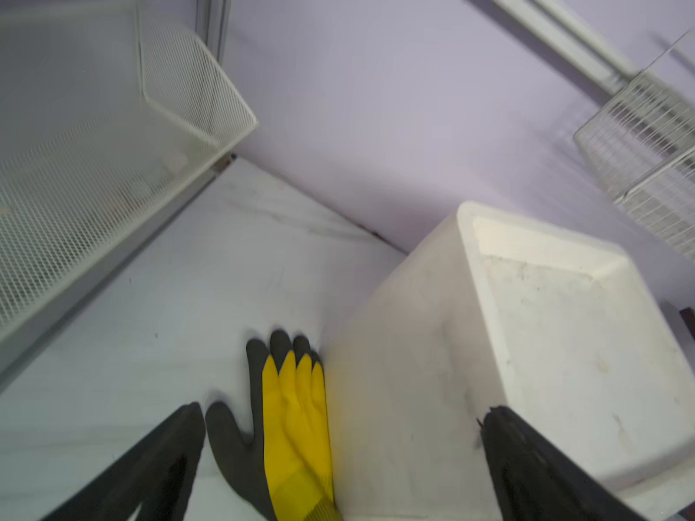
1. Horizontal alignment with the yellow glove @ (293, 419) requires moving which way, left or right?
left
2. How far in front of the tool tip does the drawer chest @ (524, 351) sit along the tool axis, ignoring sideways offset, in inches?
4 in
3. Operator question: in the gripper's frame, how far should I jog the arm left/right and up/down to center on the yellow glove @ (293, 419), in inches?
2 in to the left; 9 in down
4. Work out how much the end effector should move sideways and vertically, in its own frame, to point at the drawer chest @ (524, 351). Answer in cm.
13 cm to the right; 7 cm down
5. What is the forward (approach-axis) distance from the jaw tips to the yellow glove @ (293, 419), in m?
0.16 m
